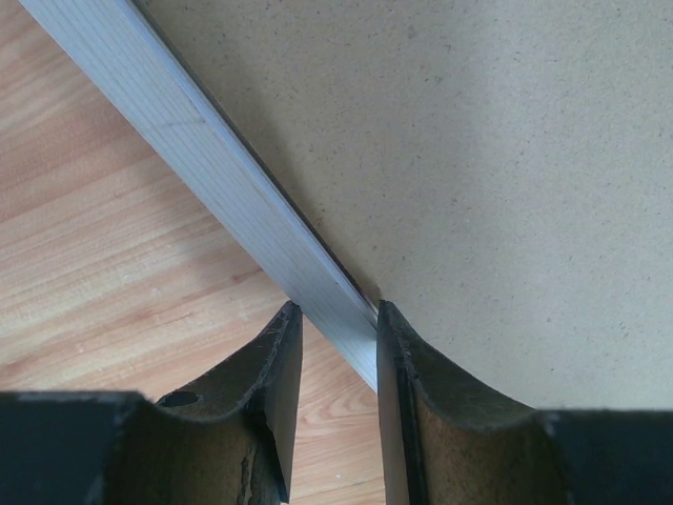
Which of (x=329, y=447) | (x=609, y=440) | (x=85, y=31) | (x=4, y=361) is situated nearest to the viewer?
(x=609, y=440)

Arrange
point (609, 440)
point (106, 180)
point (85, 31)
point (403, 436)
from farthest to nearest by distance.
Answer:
1. point (106, 180)
2. point (85, 31)
3. point (403, 436)
4. point (609, 440)

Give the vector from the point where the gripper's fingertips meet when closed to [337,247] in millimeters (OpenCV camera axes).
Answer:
(-1, -20, 3)

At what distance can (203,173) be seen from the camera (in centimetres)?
13.0

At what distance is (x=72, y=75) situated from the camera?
0.381 ft

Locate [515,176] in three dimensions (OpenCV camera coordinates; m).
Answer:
(0.057, -0.024, 0.142)

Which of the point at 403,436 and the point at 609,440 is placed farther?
the point at 403,436

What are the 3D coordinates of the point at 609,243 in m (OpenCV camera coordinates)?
(0.098, -0.003, 0.160)

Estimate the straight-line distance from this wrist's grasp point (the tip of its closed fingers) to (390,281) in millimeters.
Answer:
24

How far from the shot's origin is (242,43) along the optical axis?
0.115 meters

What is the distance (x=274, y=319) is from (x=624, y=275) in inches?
5.30

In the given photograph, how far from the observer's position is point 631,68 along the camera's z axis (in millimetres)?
125

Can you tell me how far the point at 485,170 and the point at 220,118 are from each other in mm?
81

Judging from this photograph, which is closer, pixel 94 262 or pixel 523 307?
pixel 94 262

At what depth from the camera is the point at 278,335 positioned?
10.8cm

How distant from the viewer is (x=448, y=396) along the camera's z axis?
0.074 m

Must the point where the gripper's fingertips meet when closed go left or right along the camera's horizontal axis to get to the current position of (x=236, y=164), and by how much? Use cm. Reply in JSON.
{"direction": "left", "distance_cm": 2.9}

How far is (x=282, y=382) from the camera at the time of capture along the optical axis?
8.2 centimetres

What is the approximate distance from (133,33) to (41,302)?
98 millimetres

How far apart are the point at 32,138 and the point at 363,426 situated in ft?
0.549

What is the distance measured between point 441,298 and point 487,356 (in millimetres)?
39

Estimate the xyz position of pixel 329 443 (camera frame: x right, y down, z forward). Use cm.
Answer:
(-0.3, 8.9, 21.1)

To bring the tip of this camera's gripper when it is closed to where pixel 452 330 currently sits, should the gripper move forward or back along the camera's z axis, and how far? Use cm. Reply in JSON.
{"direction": "forward", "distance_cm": 2.8}

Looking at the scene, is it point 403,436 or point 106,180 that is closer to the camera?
point 403,436

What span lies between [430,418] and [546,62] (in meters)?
0.106

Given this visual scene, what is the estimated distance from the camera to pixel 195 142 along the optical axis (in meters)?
0.125

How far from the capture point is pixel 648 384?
205mm
